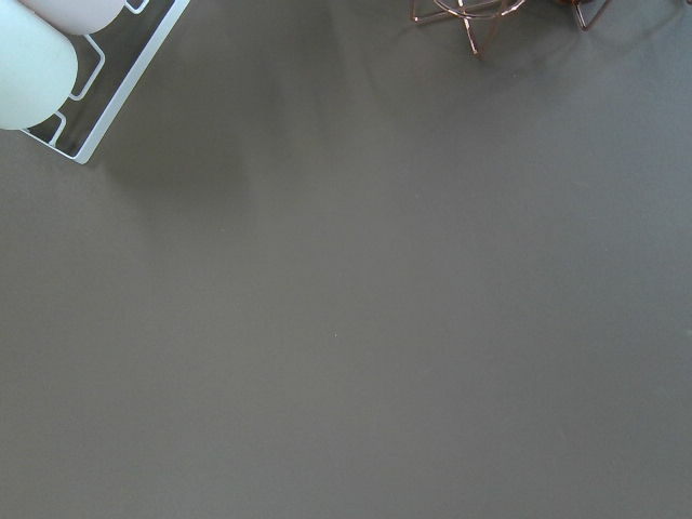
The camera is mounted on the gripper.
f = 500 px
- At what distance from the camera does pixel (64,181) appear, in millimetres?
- 410 mm.
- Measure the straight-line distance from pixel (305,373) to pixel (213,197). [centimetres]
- 15.8 cm.
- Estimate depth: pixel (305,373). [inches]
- 15.2 in.
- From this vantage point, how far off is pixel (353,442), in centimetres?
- 37.9 cm.
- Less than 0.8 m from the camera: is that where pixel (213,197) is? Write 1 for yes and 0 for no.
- 1
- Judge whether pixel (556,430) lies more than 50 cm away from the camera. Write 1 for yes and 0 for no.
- 0
